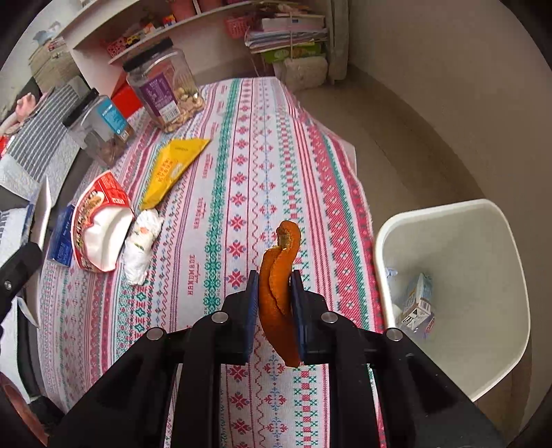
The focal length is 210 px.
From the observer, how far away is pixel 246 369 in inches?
5.85

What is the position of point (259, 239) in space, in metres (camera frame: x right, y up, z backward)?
(-0.016, -0.014, -0.202)

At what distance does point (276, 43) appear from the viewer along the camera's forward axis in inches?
23.11

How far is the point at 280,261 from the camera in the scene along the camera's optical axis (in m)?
0.107

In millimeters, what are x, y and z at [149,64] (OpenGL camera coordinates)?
(-195, 247, -211)

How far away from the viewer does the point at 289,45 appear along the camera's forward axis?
1.949ft

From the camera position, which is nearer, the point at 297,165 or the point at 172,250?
the point at 172,250

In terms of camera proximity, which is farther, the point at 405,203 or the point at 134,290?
the point at 405,203

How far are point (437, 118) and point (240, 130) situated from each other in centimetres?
58.4

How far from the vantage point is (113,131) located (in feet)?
0.961

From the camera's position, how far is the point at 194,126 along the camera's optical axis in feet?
1.015

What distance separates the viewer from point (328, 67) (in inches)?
27.30

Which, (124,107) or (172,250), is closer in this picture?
(172,250)

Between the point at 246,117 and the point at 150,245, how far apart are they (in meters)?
0.223

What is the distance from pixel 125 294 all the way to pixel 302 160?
0.880 feet

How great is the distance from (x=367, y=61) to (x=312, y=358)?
96.9 centimetres

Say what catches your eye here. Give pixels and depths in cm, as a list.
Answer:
- white bin (459, 221): 19.6 cm
- table (241, 154): 25.5 cm
- curled orange peel (281, 275): 10.3 cm
- yellow wrapper (176, 166): 26.7 cm
- crumpled tissue (143, 241): 19.6 cm

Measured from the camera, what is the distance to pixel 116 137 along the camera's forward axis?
12.04 inches
